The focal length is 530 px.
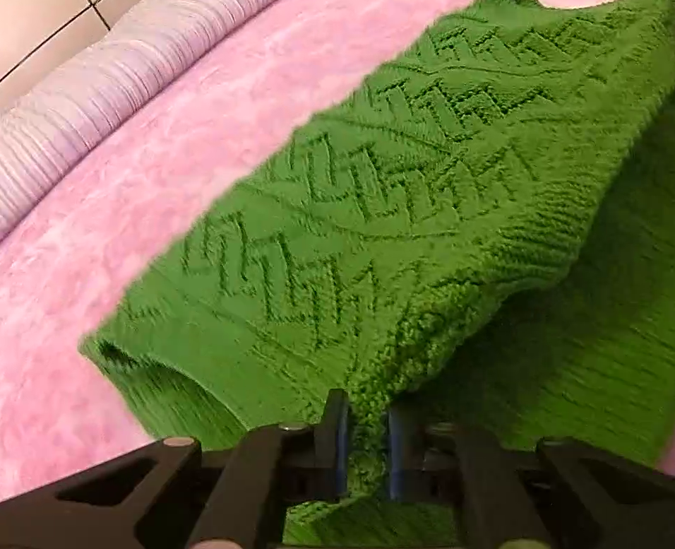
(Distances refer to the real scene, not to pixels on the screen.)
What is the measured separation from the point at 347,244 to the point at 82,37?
178.2 cm

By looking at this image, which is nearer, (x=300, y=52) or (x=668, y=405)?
(x=668, y=405)

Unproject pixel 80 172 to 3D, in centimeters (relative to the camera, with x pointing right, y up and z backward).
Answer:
(-40.5, 15.8, -75.1)

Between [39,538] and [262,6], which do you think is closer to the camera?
[39,538]

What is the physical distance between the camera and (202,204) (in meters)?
0.428

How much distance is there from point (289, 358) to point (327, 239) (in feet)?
0.212

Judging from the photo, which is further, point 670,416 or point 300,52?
point 300,52

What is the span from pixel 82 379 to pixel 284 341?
20.6 centimetres

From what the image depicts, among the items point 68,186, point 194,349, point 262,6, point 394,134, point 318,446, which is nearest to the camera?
point 318,446

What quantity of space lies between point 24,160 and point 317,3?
1.766ft

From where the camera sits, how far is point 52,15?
147.5 cm

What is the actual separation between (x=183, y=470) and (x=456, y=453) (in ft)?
0.162

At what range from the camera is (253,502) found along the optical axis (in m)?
0.075

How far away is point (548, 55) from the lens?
261 millimetres

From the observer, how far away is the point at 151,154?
0.609 m

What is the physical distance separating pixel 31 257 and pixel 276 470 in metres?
0.644

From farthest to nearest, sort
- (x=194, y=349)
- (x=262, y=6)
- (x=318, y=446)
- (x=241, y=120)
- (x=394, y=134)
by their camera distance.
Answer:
1. (x=262, y=6)
2. (x=241, y=120)
3. (x=394, y=134)
4. (x=194, y=349)
5. (x=318, y=446)

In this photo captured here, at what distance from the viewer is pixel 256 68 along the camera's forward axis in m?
0.639

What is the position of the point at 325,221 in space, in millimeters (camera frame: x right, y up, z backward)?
(-6, 25, -254)

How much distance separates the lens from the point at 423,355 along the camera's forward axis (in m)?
0.150

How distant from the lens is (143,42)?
2.743 feet

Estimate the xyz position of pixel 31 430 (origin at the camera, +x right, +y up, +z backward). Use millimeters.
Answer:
(-224, -110, -326)

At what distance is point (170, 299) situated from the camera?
0.872ft
